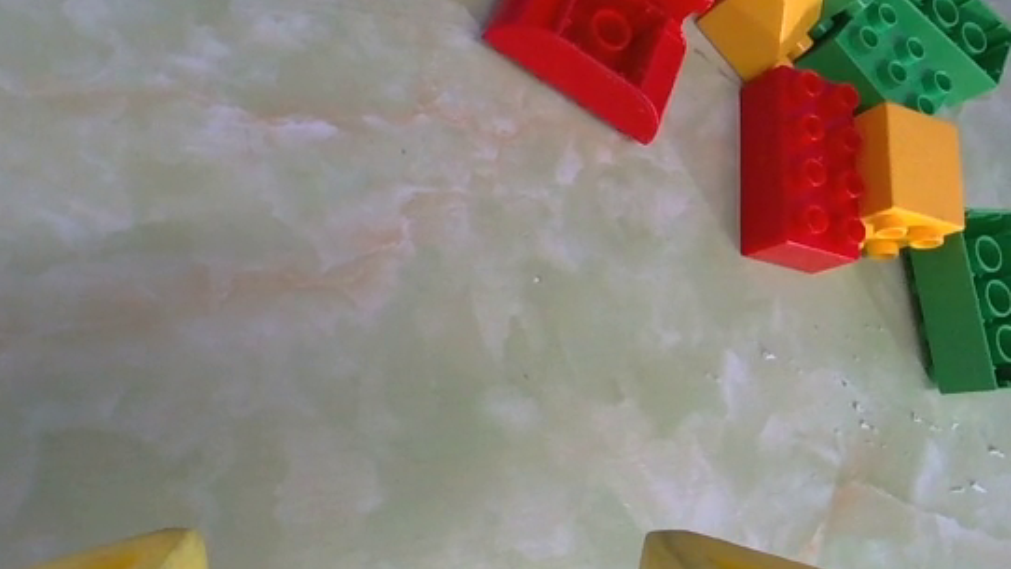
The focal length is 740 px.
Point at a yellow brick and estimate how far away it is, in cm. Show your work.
Position in the image: (909, 161)
Endpoints: (907, 109), (914, 247)
Apparent span = sqrt((914 - 907)^2 + (247 - 109)^2) = 138 px
Real span: about 4.6 cm
Distance from the camera = focal length * real span / apparent span = 740 * 4.6 / 138 = 24.7 cm
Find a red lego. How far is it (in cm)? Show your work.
Position in the image: (801, 142)
Endpoints: (803, 71), (803, 269)
Apparent span = 269 - 71 = 198 px
Real span: about 6.5 cm
Distance from the camera = focal length * real span / apparent span = 740 * 6.5 / 198 = 24.3 cm
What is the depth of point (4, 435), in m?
0.163
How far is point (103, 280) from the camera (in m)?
0.177
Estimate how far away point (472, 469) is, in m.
0.198
